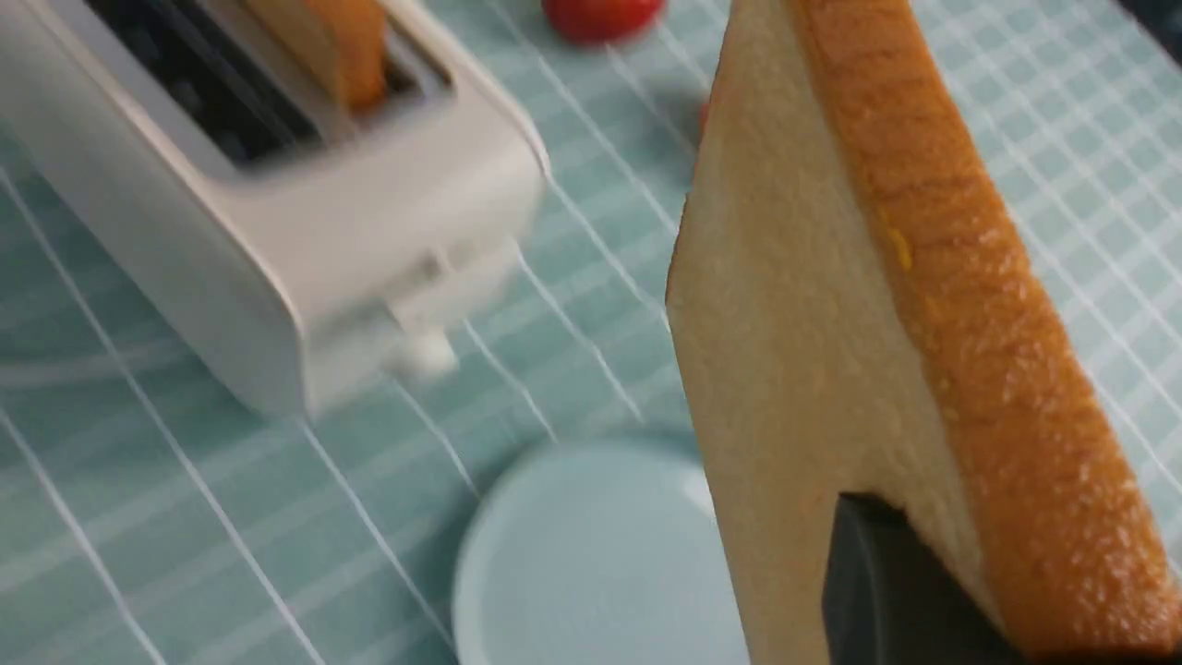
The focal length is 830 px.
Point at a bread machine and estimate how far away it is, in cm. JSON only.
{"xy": [309, 227], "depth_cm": 25.4}
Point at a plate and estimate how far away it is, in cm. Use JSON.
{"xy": [593, 578], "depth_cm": 40.7}
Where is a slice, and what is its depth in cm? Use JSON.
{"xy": [884, 377], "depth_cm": 10.2}
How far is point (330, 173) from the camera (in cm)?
26.0
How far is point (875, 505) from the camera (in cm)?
11.1
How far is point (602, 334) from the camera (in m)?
0.47
